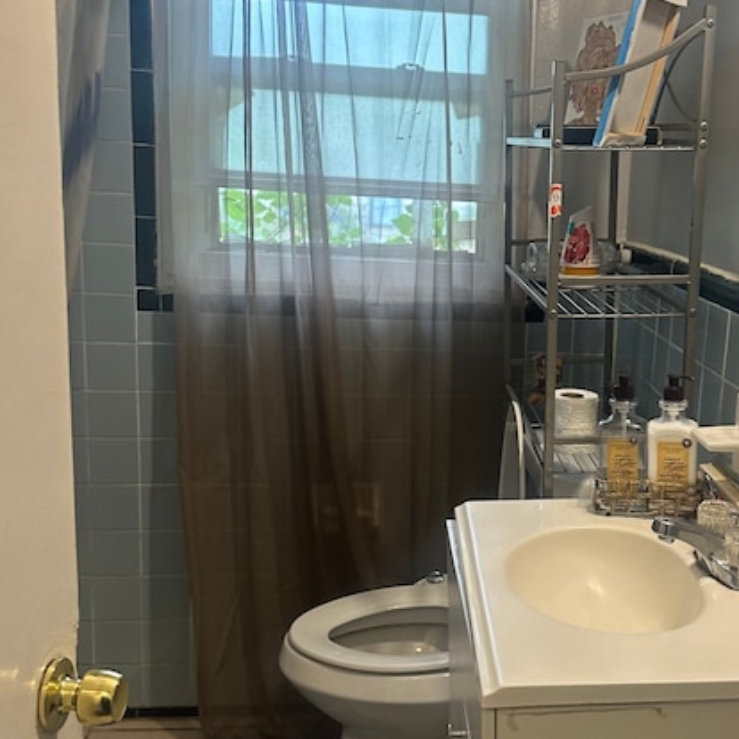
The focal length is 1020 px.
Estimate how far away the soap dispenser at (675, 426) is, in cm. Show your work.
Edge pixels: (672, 376), (671, 489)
True size ≈ 18.2 cm
Apparent size = √((672 - 671)² + (489 - 376)²) = 113 px
Distance = focal length · true size / apparent size = 1020 · 18.2 / 113 = 164.3 cm
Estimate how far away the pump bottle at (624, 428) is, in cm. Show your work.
Edge pixels: (621, 375), (621, 495)
True size ≈ 19.5 cm
Apparent size = 495 - 375 = 120 px
Distance = focal length · true size / apparent size = 1020 · 19.5 / 120 = 165.8 cm
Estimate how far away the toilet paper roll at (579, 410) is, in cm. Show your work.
Edge pixels: (576, 388), (576, 438)
True size ≈ 9.2 cm
Apparent size = 438 - 388 = 50 px
Distance = focal length · true size / apparent size = 1020 · 9.2 / 50 = 187.7 cm
